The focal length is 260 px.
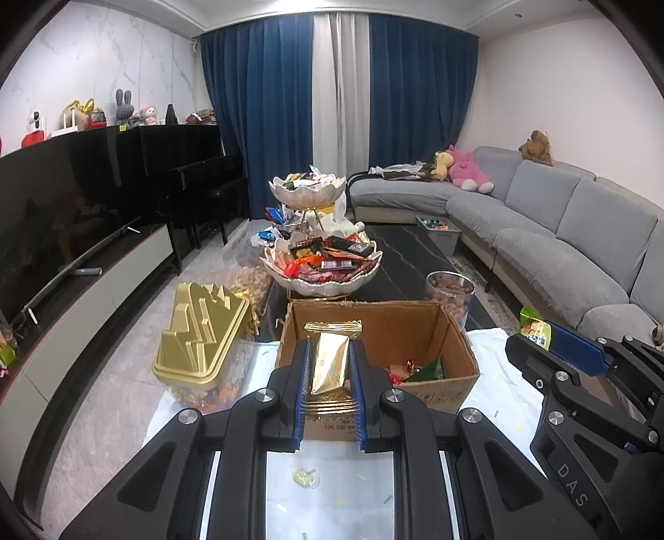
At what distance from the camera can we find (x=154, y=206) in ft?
4.615

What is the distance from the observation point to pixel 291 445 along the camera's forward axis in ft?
0.207

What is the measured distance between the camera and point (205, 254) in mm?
1899

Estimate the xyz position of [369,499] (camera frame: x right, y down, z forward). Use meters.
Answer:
(0.053, 0.283, 0.242)

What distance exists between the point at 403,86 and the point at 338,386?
113.36 inches

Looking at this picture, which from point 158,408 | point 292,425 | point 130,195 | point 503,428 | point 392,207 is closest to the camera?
point 292,425

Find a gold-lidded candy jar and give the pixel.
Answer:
[203, 332]

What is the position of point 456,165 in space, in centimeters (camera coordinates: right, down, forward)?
(124.0, -114.6, 208.5)

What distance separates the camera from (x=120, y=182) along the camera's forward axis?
1175mm

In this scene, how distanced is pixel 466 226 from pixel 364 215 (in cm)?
78.2

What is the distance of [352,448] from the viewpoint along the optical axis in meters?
0.313

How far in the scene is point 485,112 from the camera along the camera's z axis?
2020 mm

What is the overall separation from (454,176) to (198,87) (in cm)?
290.9

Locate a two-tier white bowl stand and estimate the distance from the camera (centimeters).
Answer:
(319,266), 56.8 centimeters

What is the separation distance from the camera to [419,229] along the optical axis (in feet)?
3.522

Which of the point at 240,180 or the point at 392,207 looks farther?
the point at 240,180

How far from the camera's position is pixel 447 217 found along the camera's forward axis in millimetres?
1815

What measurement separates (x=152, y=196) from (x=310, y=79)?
1.810 metres

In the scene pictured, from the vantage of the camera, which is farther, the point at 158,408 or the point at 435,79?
the point at 435,79

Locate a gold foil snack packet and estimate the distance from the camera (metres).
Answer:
(329, 361), 0.111 metres

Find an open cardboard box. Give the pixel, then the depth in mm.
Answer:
(452, 332), 327 mm
